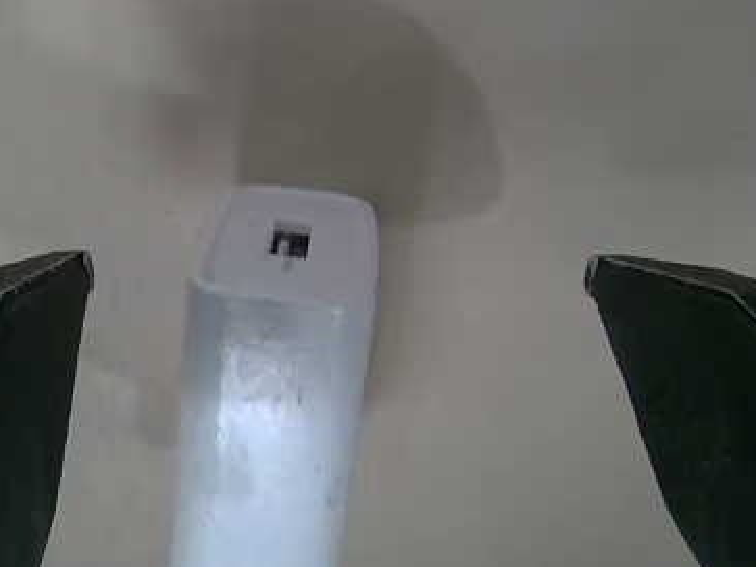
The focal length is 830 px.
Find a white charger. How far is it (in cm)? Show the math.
Position in the image: (271, 401)
Opposite edges: (182, 388), (362, 410)
Span in pixels = √((362 − 182)² + (410 − 388)²) = 181 px
Actual span ≈ 2.4 cm
Distance from the camera = focal length × actual span ÷ span in pixels = 830 × 2.4 ÷ 181 = 11.0 cm
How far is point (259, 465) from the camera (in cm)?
10.5
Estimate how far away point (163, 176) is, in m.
0.126
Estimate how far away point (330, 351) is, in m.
0.105
